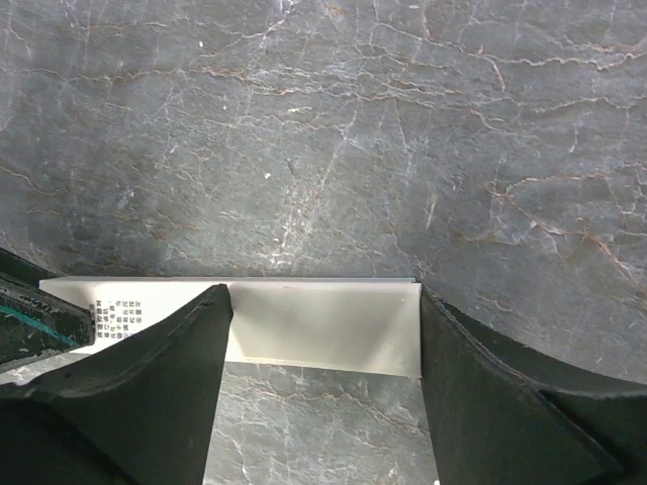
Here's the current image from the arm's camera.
Prompt: I'm wondering how far pixel 179,155 is from pixel 481,354. Measure in inches. No need to be exact. Tell me briefly.
Response: That's roughly 6 inches.

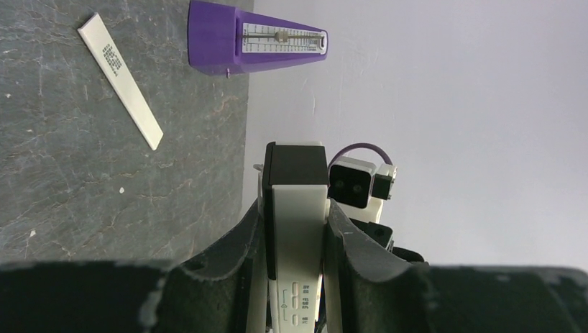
Prompt: I'm wondering how far pixel 326,73 is from pixel 282,190. Measure in inches. No need to be exact. Tell me briefly.
Response: That's roughly 31 inches.

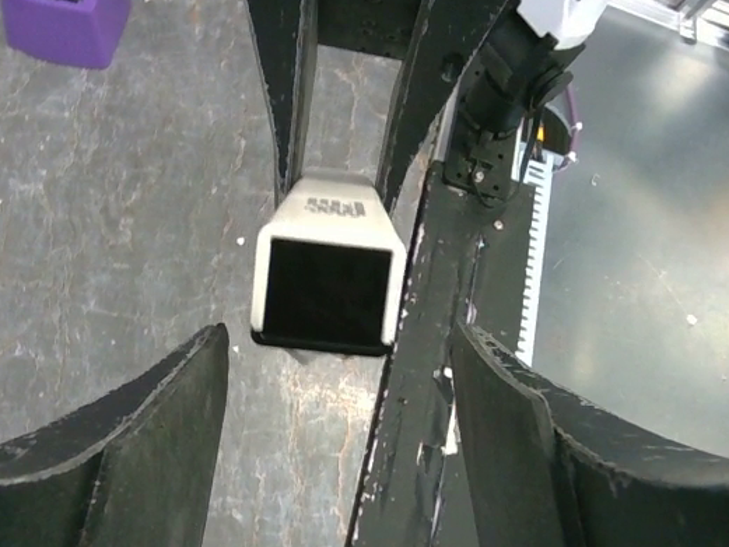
Prompt: I'm wondering how far pixel 37,308 is from pixel 157,330. Measure in inches. No need to be exact. Tell me briefly.
Response: That's roughly 4 inches.

